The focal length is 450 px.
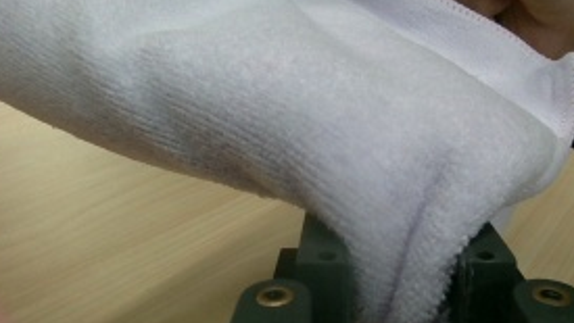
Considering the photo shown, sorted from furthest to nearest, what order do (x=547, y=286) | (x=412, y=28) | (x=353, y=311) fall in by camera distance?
(x=412, y=28) > (x=353, y=311) > (x=547, y=286)

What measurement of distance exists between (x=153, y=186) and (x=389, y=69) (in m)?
0.301

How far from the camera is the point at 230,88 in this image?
9.4 centimetres

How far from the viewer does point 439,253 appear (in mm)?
81

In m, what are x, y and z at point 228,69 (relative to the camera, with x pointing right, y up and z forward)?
(-0.011, 0.018, 0.096)

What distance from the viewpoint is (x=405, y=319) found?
0.082 meters

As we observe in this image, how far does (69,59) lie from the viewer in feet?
0.438

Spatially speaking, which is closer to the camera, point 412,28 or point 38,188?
point 412,28

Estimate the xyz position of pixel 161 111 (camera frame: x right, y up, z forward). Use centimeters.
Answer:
(-2.5, 1.0, 9.9)

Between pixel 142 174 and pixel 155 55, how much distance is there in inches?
11.62

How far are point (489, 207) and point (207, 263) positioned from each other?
0.867ft

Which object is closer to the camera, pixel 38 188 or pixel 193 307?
pixel 193 307

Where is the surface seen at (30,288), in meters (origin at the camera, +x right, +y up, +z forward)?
(-0.154, -0.077, 0.288)

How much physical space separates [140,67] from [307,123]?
38 mm

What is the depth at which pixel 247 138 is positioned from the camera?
9.3cm

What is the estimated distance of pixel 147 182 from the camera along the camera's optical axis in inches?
14.70

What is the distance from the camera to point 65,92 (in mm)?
137

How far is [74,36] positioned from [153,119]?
5.2cm

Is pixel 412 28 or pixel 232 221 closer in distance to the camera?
pixel 412 28

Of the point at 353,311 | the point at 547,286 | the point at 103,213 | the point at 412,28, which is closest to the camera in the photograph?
the point at 547,286

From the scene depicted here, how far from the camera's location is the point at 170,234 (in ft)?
1.104

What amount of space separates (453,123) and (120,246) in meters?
0.282

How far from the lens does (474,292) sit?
0.241ft
